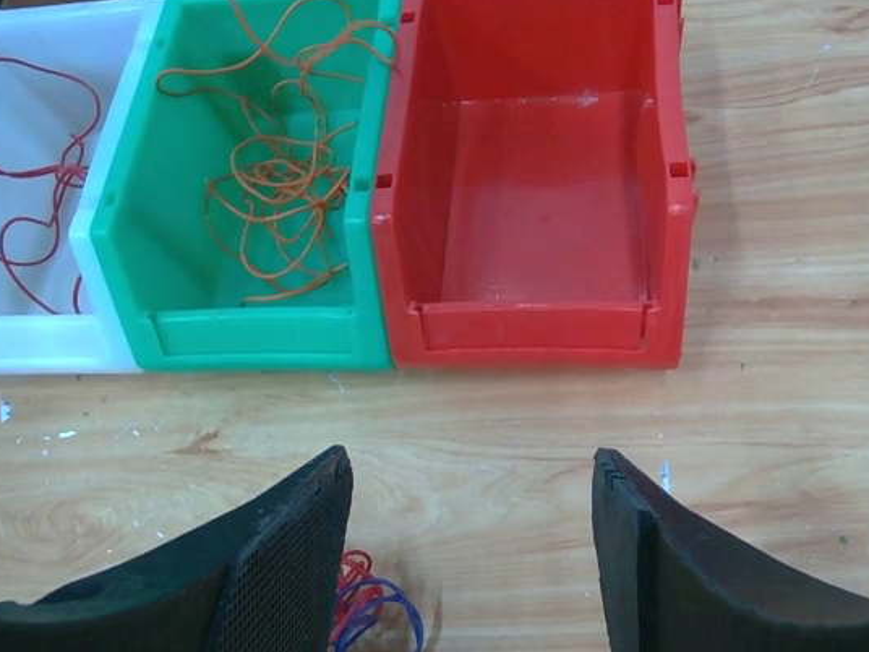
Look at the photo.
**Measuring sideways from the white plastic bin at 15,339, which edge of the frame, right or left, could a ruler reach in the shortest distance?**
Left.

**Which way should I slide the picture under the crop box to centre the white plastic bin at 15,339, left or right?**
Right.

**Of the two upright gridlines in a rule-of-thirds overlay, which one, right or left, is more distant from the green plastic bin at 250,336?**
Right.

